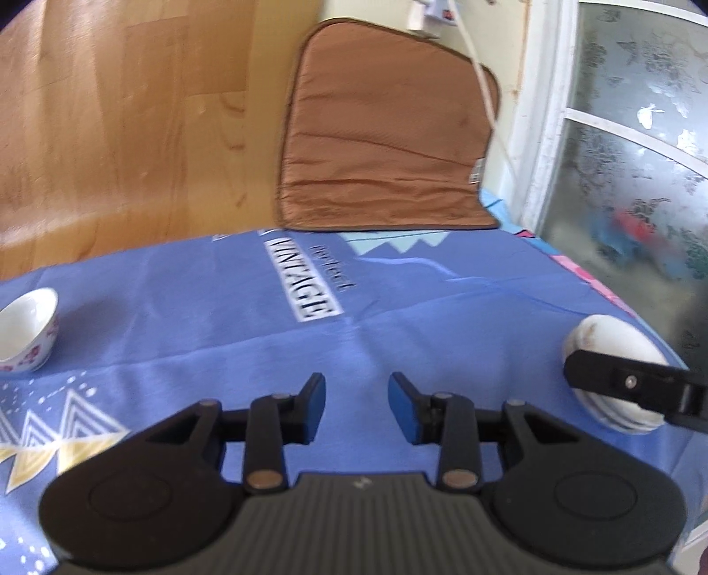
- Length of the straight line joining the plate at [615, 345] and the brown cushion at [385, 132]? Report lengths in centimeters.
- roughly 41.5 centimeters
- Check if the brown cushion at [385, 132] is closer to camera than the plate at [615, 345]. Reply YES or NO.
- NO
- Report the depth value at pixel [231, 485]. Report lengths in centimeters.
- Roughly 5.5 centimeters from the viewpoint.
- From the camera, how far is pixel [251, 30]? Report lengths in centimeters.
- Roughly 30.1 centimeters from the viewpoint.
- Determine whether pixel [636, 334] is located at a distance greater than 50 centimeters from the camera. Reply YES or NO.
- NO
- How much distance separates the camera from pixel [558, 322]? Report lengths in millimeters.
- Estimated at 284 millimeters.
